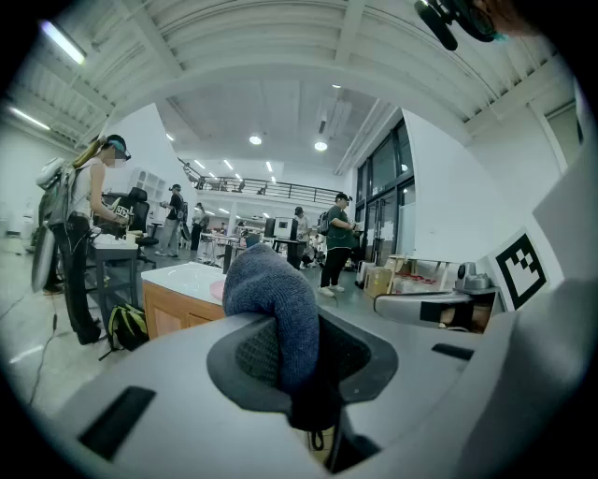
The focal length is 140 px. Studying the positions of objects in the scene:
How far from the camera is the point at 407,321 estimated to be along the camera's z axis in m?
0.107

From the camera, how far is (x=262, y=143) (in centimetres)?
501.8

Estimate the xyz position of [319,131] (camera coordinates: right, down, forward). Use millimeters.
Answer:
(749, -3577, 4129)

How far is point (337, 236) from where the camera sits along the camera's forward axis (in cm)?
207.7

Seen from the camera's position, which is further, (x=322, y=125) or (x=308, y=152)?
(x=308, y=152)

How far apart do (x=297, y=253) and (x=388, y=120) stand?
172.59 inches

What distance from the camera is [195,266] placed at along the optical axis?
0.809m

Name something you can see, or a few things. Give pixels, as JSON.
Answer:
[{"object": "ribbed white ceiling", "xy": [279, 56]}]

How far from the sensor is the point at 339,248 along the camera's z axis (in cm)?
208.2

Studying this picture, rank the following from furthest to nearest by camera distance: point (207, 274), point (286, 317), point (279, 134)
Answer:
point (279, 134) > point (207, 274) > point (286, 317)

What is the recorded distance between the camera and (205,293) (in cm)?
51.5

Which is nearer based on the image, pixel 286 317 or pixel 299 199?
pixel 286 317

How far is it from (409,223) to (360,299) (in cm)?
214.0

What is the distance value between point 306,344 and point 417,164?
11.301 feet

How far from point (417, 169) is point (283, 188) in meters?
4.877

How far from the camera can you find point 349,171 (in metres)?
5.476

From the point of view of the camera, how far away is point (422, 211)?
2.014 metres

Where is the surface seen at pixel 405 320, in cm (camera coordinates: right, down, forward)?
(10.8, 8.3, 10.8)
